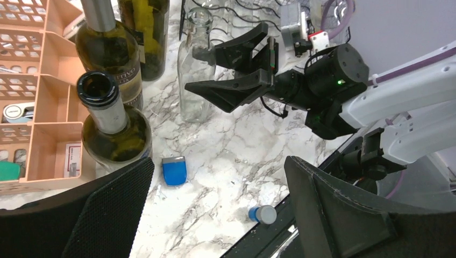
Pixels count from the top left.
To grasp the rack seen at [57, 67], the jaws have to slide left.
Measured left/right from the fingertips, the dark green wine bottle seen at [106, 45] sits 13.8 cm to the left.
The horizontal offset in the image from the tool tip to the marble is 2.3 cm to the right.
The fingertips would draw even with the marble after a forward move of 21.7 cm.
